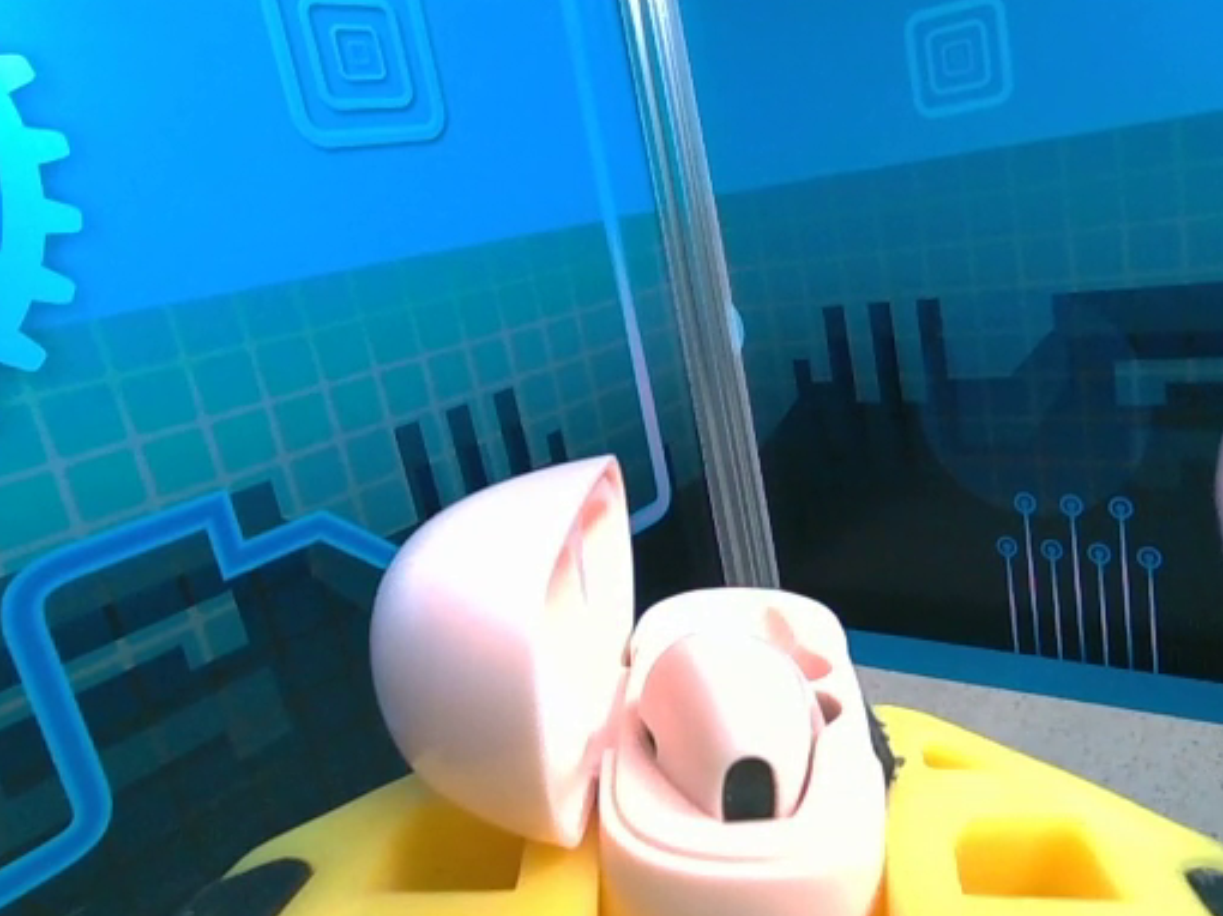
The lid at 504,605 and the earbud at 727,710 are 1.7 centimetres apart.
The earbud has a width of 1.3 centimetres.
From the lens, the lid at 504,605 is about 6.3 centimetres away.
